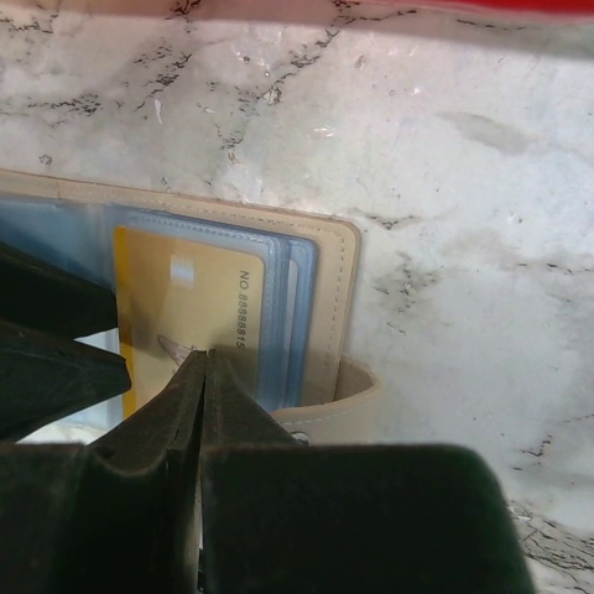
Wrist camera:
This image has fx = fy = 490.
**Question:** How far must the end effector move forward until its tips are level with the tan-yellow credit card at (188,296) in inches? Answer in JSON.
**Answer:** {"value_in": 0.6}

